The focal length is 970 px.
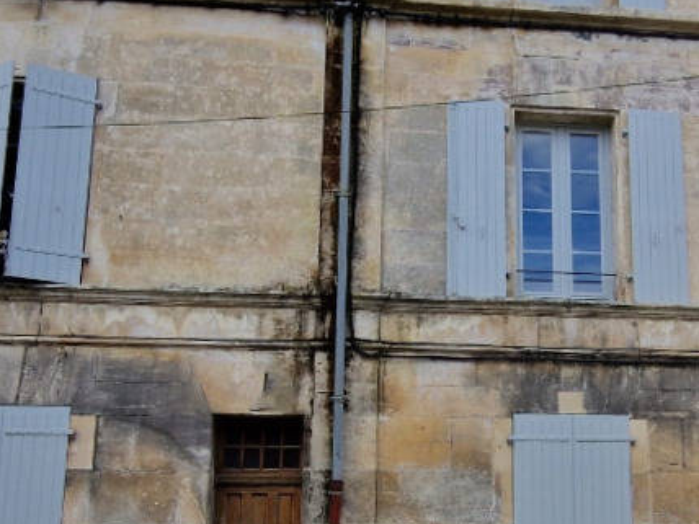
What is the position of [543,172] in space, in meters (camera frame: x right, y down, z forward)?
(1.62, -0.75, 7.91)

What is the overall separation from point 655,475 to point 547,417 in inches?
38.0

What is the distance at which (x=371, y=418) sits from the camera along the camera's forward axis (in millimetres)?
7316

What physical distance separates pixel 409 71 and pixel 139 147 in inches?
86.9

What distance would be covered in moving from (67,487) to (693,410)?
4.71 meters

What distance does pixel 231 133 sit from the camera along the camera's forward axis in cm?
781

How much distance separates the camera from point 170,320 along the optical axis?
7.49 m

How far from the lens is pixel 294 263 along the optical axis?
7581 millimetres

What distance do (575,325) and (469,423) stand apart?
113 centimetres

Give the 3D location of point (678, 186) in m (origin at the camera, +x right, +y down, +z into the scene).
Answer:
(2.70, -0.62, 7.63)

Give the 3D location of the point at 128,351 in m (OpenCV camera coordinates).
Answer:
(-1.61, 0.66, 7.47)

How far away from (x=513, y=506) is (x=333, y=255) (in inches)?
92.5

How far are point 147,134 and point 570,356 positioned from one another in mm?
3725

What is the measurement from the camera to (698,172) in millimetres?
7728

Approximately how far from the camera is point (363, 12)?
7950 millimetres

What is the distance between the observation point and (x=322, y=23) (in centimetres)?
797

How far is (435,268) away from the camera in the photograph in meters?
7.56

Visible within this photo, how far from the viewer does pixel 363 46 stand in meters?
7.91
